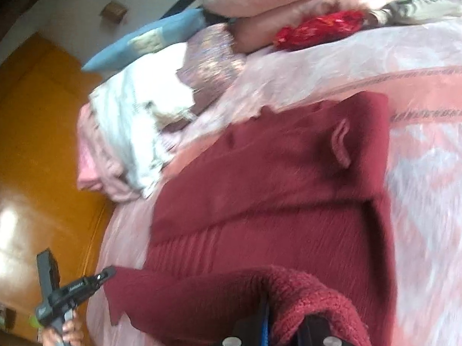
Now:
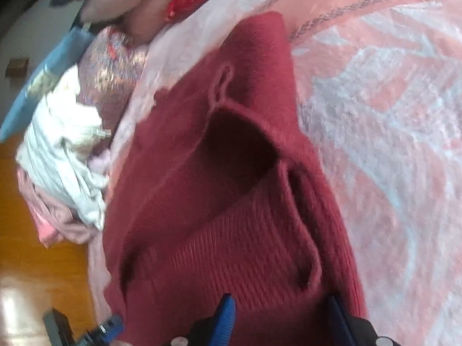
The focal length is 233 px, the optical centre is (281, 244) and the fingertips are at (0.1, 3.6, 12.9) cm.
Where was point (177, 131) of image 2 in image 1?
[285, 148]
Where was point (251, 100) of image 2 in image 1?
[359, 155]
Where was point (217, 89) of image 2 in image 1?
[337, 136]
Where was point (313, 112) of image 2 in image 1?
[393, 178]
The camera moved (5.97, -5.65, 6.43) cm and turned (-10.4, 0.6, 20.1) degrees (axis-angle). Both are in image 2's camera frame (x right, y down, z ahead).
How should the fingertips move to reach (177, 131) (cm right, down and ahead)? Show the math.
In image 1: (285, 148)
Lens distortion: too large to triangulate
Estimated depth ~ 20.9 cm
Right of the camera ~ -11.0 cm
Down from the camera ~ -12.0 cm
From the fingertips = (right, down, depth) - fingertips = (-11.0, -12.0, 20.9) - (0.1, 3.6, 12.9) = (-11.1, -15.6, 8.0) cm
Between the fingers? no
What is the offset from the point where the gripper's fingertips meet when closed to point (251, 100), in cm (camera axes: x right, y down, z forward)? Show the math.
In image 1: (359, 155)
Lens distortion: too large to triangulate
Estimated depth ~ 13.7 cm
Right of the camera ~ -2.0 cm
Down from the camera ~ -9.9 cm
From the fingertips = (right, down, depth) - fingertips = (-2.0, -9.9, 13.7) - (0.1, 3.6, 12.9) = (-2.1, -13.5, 0.8) cm
Between the fingers? no
